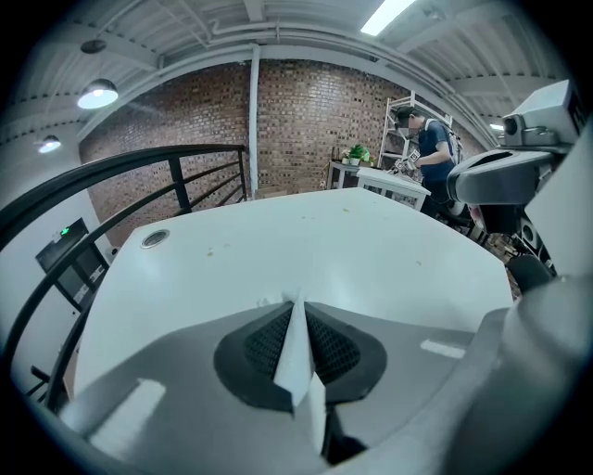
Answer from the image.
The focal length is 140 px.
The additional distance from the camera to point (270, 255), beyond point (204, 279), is 0.04 m.
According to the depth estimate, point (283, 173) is 2.17 m from the camera.
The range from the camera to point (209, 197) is 2.25 m.
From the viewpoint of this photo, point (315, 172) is 2.19 m away.
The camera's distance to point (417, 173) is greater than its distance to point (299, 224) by 1.82 m.
